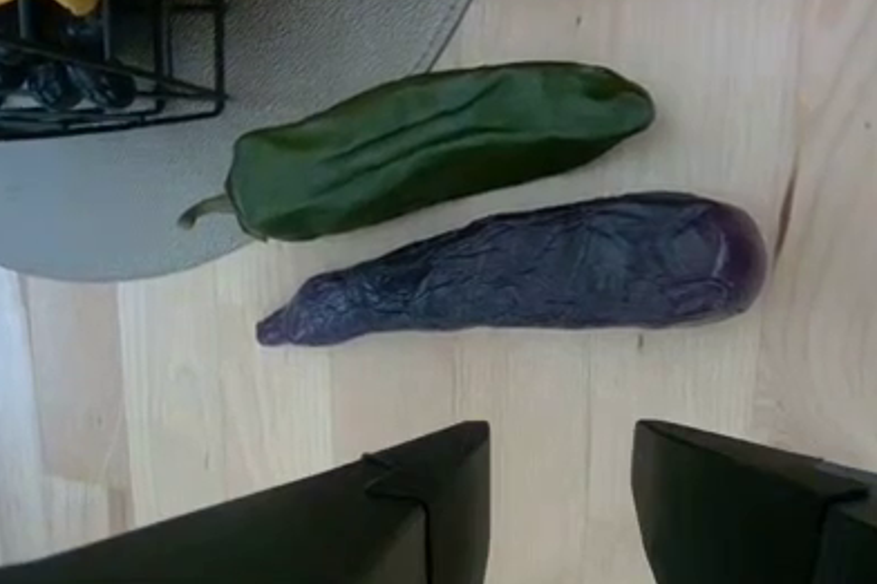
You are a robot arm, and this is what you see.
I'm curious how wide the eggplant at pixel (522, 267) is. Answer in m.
~0.030 m
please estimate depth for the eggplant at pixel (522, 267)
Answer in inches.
~7.2 in
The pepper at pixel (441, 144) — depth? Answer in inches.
~7.4 in
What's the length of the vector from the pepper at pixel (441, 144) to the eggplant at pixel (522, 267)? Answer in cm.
~3.9 cm
